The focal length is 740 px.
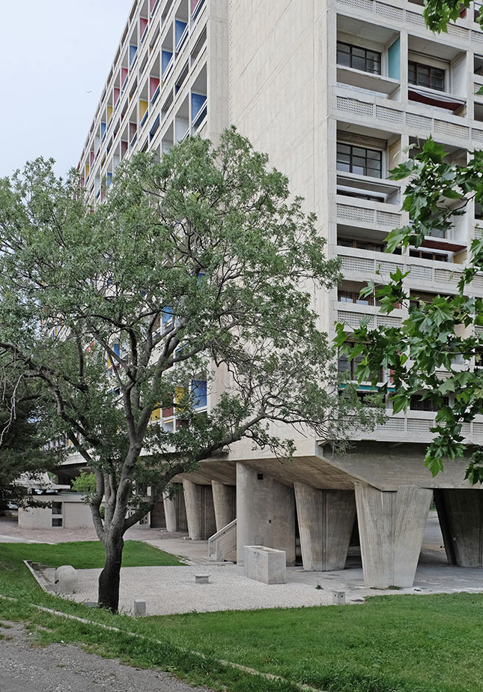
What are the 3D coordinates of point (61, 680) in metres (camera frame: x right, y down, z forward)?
(-2.13, 3.95, 8.89)

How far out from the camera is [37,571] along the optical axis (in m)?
29.2

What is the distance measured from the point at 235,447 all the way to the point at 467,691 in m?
23.9

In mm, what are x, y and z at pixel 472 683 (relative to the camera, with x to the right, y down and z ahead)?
(3378, 4916, 10933)

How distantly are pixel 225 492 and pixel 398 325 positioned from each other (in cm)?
2098

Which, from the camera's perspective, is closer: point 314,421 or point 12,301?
point 12,301

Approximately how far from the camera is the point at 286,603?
881 inches

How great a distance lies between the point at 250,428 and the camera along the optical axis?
59.5 ft

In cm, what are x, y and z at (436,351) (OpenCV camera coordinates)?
(161, 5, 610)

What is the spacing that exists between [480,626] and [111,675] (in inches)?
427

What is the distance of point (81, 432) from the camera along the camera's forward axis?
681 inches

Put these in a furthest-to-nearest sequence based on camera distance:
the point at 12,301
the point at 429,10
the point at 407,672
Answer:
the point at 12,301
the point at 407,672
the point at 429,10

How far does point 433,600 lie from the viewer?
21891 millimetres

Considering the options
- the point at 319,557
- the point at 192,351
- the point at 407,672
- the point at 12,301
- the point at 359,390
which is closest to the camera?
the point at 407,672

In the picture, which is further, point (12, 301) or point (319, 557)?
point (319, 557)

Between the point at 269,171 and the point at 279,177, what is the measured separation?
13.5 m

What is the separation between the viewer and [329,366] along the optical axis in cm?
1877

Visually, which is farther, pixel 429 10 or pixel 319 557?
pixel 319 557

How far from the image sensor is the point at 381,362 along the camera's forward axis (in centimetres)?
665

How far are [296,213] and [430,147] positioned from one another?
12290 millimetres

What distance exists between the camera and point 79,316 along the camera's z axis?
48.1ft

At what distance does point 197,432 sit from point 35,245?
19.8 ft

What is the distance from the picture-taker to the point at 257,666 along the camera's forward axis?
10035 millimetres
